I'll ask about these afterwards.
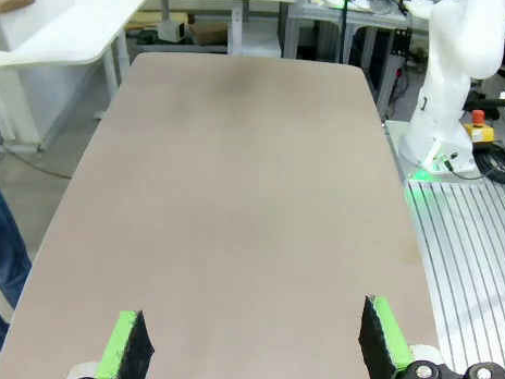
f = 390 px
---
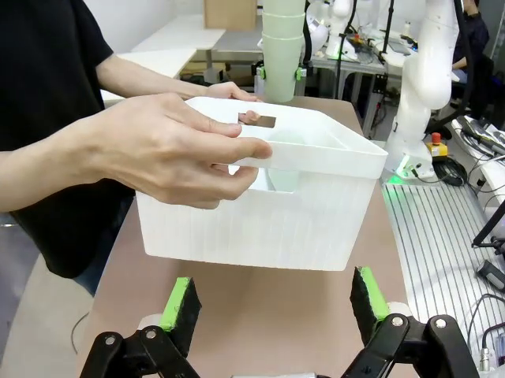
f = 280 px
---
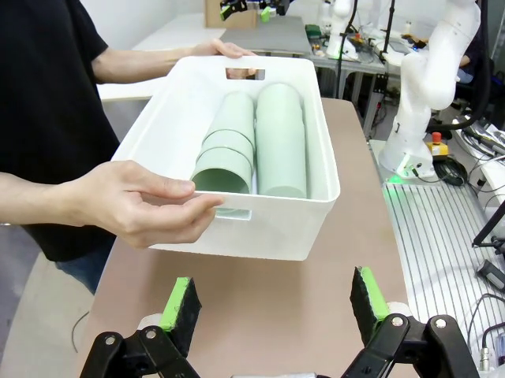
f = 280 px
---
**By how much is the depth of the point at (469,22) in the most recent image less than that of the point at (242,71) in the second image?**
2904 mm

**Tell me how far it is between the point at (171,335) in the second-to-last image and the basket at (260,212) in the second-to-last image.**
225 mm

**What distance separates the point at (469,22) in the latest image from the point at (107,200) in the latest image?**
851 mm

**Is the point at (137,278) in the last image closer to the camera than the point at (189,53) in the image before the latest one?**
yes

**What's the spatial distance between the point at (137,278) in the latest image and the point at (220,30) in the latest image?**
2144 mm

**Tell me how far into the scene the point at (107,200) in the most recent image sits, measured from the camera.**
243 mm

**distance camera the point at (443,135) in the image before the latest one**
2410 mm

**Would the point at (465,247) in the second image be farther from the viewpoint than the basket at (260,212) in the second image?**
yes

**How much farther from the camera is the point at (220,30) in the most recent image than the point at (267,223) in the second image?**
1672 mm

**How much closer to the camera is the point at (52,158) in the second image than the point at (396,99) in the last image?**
2742 mm

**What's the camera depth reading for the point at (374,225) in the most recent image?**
608 mm

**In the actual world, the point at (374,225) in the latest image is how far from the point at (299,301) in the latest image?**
259 mm

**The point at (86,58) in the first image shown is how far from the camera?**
1021 mm

